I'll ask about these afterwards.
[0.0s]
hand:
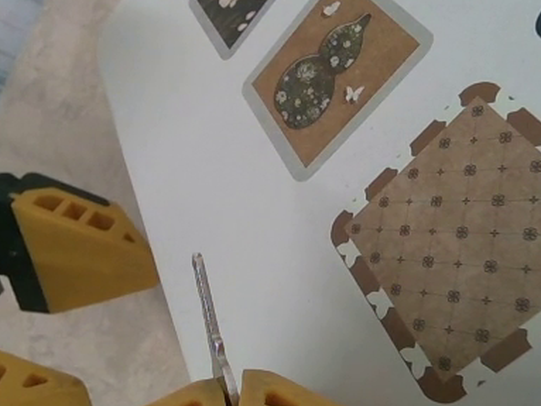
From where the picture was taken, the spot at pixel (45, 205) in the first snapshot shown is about 22.4 cm away.
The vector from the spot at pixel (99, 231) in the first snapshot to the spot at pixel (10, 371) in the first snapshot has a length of 7.8 cm.
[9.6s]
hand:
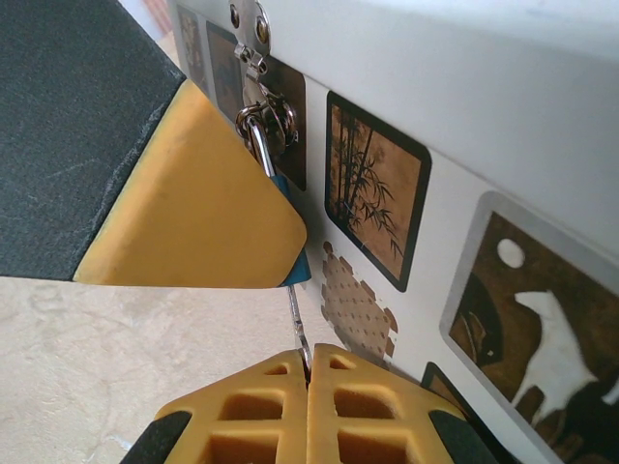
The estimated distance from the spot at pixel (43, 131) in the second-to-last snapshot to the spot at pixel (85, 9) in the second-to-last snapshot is 11.6 cm.
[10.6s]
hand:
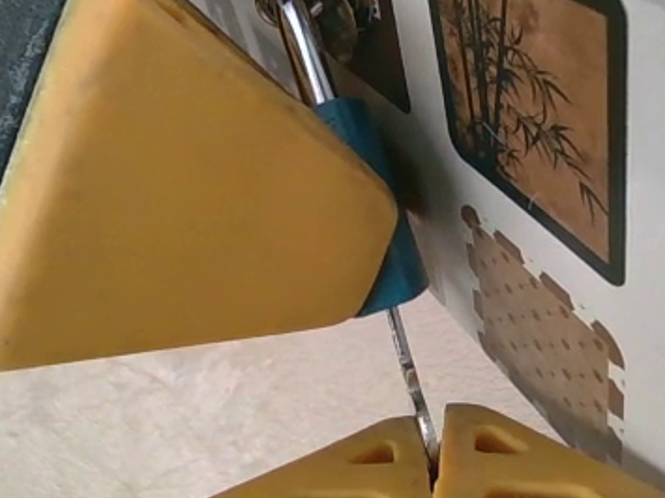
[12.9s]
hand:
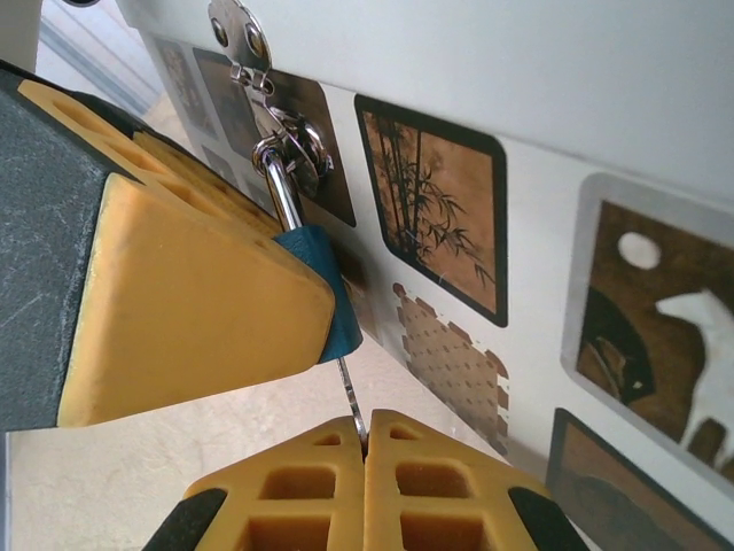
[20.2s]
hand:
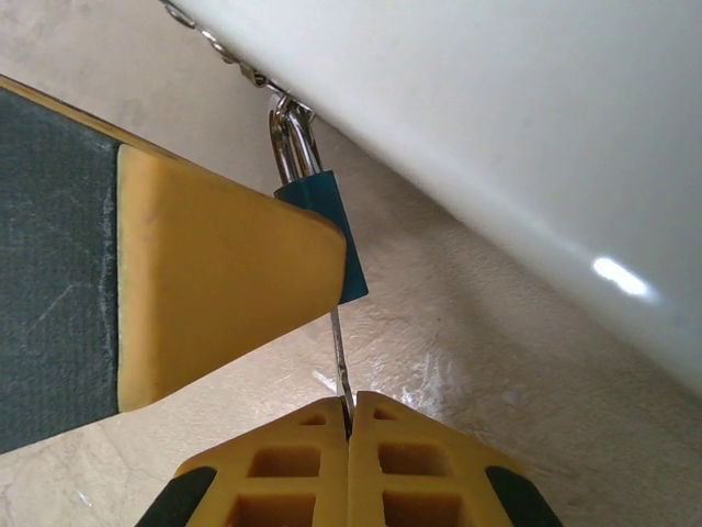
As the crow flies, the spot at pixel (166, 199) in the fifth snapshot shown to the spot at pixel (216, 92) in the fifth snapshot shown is 15.2 cm.
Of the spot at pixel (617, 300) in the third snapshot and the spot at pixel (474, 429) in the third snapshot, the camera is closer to the spot at pixel (617, 300) in the third snapshot.
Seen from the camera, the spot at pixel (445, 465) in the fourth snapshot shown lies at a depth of 7.2 cm.
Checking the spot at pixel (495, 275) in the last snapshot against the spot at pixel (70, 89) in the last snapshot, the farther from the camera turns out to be the spot at pixel (70, 89) in the last snapshot.
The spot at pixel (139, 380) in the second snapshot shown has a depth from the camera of 20.0 cm.
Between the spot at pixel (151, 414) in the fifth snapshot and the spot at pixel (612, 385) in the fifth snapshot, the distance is 16.0 cm.
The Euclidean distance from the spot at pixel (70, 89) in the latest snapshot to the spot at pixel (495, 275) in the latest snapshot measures 30.4 cm.
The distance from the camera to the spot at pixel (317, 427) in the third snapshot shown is 20.0 cm.
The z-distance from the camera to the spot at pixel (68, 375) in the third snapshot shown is 27.9 cm.
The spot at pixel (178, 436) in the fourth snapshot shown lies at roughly 23.5 cm from the camera.
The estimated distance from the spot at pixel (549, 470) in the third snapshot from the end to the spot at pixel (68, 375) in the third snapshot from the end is 23.4 cm.
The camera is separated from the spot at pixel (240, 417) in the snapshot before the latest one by 21.8 cm.
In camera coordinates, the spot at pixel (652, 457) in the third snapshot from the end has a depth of 7.2 cm.
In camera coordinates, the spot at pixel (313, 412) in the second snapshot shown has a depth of 6.3 cm.
